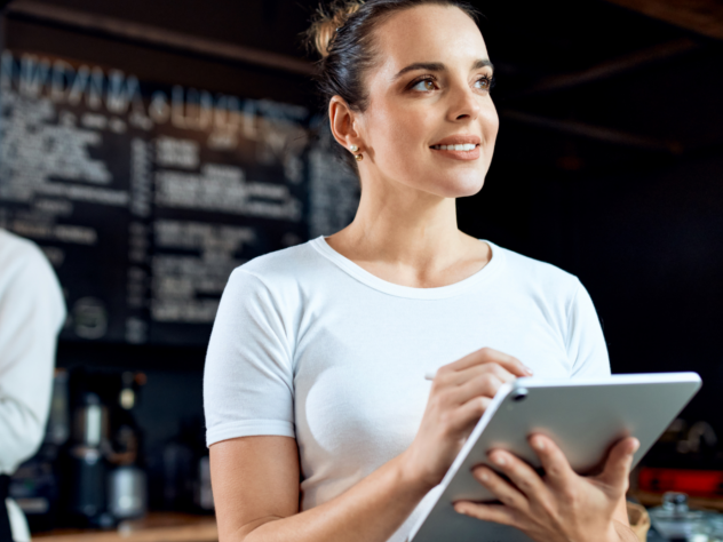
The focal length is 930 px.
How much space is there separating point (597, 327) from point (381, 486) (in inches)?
16.6

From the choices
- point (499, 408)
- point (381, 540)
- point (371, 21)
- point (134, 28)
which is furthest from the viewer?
point (134, 28)

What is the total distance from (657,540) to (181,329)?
79.3 inches

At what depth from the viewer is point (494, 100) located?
1.26m

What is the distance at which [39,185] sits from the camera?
3145 millimetres

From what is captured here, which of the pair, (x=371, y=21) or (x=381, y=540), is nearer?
(x=381, y=540)

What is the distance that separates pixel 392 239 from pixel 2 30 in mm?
2233

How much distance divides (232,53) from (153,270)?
32.8 inches

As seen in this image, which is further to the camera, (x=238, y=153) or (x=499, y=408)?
(x=238, y=153)

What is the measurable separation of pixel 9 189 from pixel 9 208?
0.07 meters

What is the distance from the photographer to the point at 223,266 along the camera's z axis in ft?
11.6

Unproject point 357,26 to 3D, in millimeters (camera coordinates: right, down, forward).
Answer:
(-5, -285, 1096)

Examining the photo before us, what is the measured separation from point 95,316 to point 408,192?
2393mm

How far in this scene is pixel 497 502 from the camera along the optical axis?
0.85 meters

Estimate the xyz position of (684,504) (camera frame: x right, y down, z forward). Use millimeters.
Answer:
(692, 502, 2035)

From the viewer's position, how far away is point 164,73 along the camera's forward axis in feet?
11.6

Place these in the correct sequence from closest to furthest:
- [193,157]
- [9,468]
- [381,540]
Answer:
[381,540] < [9,468] < [193,157]

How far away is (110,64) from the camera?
3392 millimetres

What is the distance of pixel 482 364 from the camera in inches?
30.7

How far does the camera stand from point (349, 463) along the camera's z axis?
37.5 inches

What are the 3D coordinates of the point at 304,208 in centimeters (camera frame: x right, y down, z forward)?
(-23, -25, 377)

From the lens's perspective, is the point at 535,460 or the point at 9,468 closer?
the point at 535,460

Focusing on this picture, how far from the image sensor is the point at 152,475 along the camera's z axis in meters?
3.49
